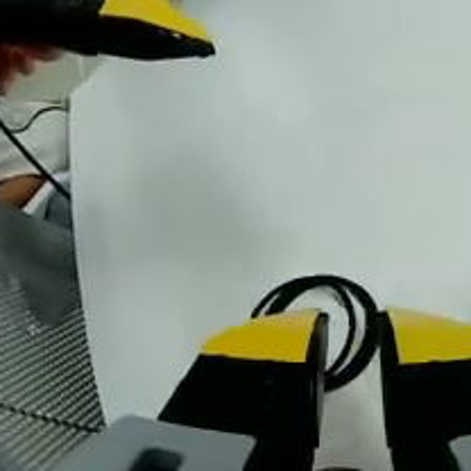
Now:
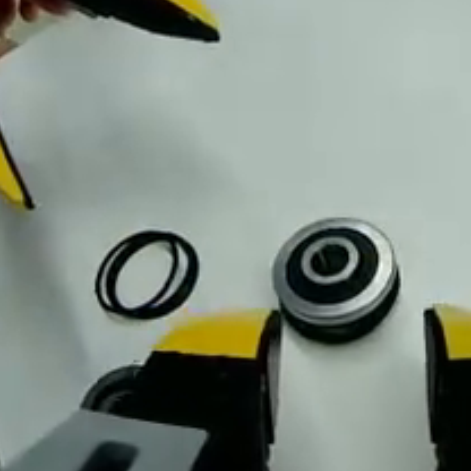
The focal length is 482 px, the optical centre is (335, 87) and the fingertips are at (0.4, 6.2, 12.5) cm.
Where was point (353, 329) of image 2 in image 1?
out of view
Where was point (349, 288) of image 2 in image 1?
out of view
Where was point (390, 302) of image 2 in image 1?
out of view
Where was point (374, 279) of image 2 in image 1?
out of view
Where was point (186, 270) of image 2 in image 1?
[364, 320]
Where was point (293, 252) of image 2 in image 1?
out of view
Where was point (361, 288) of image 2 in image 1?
out of view
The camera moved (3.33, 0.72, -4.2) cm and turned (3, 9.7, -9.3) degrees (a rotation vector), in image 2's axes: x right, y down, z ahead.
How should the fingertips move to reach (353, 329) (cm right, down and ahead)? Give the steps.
In image 1: out of view, so can't triangulate
Depth ~ 14.0 cm
Right of the camera ~ 0.6 cm
Down from the camera ~ 7.7 cm
From the fingertips = (right, down, depth) - fingertips = (0.6, 7.7, 14.0) - (0.4, 6.2, 12.5) = (0.2, 1.5, 1.5) cm
If I closed now, would that point be between the fingertips? maybe
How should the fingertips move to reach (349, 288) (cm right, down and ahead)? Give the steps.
In image 1: out of view, so can't triangulate
Depth ~ 14.3 cm
Right of the camera ~ 0.5 cm
Down from the camera ~ 6.4 cm
From the fingertips = (right, down, depth) - fingertips = (0.5, 6.4, 14.3) - (0.4, 6.2, 12.5) = (0.1, 0.2, 1.8) cm
If I closed now, would that point be between the fingertips? no
